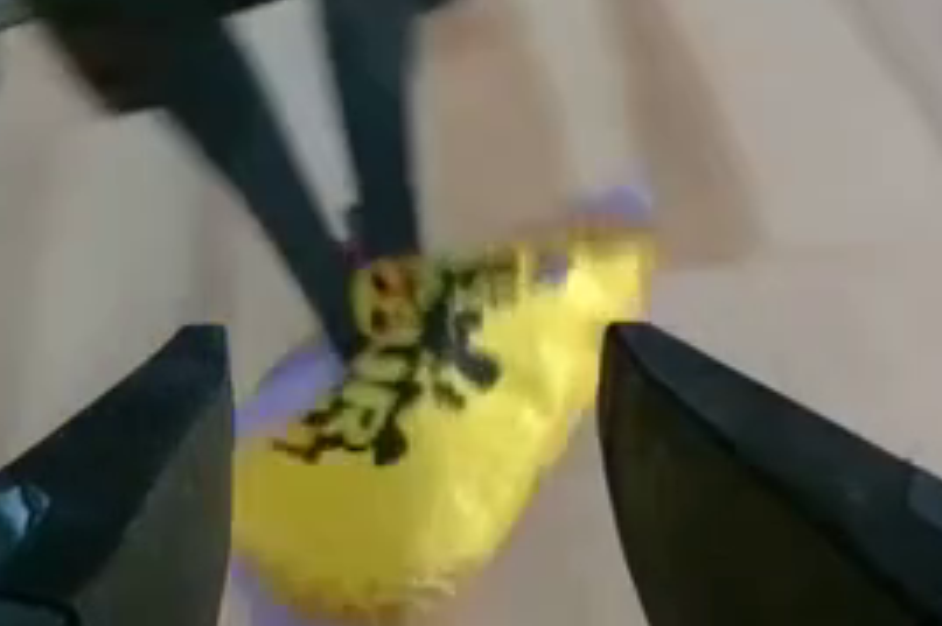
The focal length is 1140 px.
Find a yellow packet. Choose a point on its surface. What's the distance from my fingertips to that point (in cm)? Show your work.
Where the fingertips would meet: pixel (449, 384), depth ≈ 10.9 cm
Yellow packet: pixel (386, 491), depth ≈ 14.1 cm
Forward = object depth - fingertip depth = 14.1 - 10.9 = 3.2 cm
Right of the fingertips ≈ -0.5 cm
Down from the fingertips ≈ 1.9 cm
Distance = √(forward² + right² + down²) = √(3.2² + (-0.5)² + 1.9²) = 3.8 cm
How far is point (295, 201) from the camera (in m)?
0.175
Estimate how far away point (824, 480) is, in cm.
7.5
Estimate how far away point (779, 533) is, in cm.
7.6
